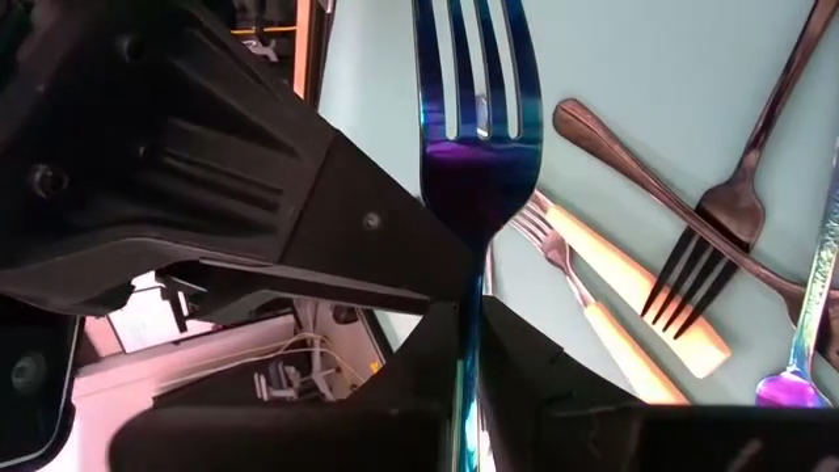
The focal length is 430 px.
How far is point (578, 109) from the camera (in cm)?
22.2
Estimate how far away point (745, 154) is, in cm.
16.1
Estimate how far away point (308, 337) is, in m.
4.298
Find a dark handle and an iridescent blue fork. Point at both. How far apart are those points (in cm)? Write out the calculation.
Dark handle: pixel (578, 125), depth ~ 22.4 cm
Iridescent blue fork: pixel (479, 169), depth ~ 9.6 cm
Difference across the image ~ 8.3 cm
Depth difference = 22.4 - 9.6 = 12.8 cm
Straight-line distance = sqrt(difference across the image**2 + depth difference**2) = sqrt(8.3**2 + 12.8**2) = 15.3 cm
